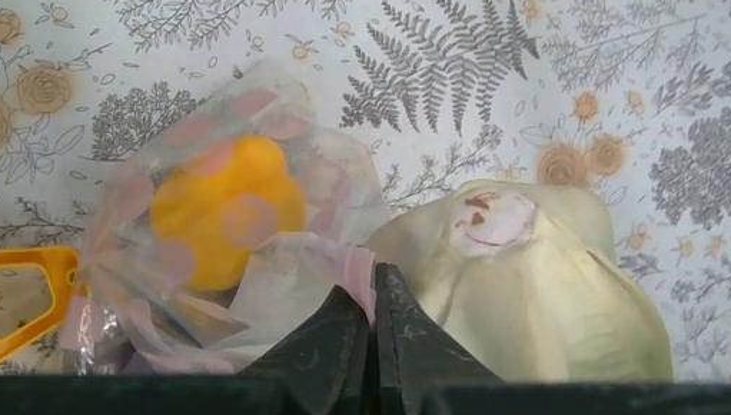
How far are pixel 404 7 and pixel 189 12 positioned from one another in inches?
5.41

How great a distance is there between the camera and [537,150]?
429 millimetres

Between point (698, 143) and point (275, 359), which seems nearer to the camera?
point (275, 359)

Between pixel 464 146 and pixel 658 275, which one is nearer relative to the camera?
pixel 464 146

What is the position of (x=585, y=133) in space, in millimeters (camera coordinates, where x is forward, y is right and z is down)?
(441, 160, -54)

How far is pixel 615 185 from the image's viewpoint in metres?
0.446

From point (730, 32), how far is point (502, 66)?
215 mm

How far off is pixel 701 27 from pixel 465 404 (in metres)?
0.539

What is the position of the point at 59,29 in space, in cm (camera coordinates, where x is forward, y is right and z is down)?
(34.7, -17.2, -10.0)

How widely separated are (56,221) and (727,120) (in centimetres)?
48.6

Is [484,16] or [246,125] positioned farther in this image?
[484,16]

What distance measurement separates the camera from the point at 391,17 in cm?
40.4

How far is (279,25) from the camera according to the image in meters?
0.382

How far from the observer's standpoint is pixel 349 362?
87mm

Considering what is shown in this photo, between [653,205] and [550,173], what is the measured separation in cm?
9.2

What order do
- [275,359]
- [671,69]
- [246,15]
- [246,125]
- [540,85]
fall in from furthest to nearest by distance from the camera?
1. [671,69]
2. [540,85]
3. [246,15]
4. [246,125]
5. [275,359]

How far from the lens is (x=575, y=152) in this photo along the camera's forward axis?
0.438 m

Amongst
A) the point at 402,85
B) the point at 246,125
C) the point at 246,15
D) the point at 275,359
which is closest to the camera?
the point at 275,359

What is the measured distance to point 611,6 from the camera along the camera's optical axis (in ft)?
1.491

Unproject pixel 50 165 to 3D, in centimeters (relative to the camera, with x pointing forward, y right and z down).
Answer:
(34.2, -17.3, -2.3)

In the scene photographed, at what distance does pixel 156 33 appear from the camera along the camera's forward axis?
1.185 feet

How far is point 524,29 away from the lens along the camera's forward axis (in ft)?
1.417

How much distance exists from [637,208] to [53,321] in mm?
389
